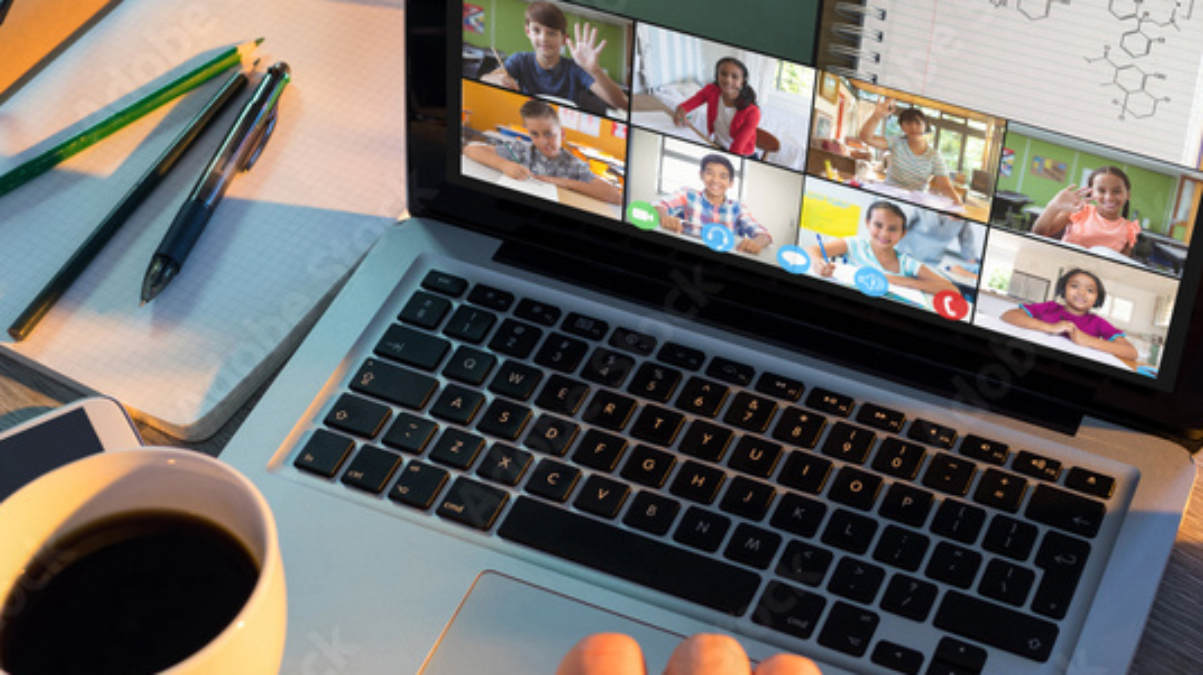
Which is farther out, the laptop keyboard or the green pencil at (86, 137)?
The green pencil.
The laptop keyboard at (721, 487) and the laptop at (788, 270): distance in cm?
8 centimetres.
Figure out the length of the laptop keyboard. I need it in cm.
25 centimetres.
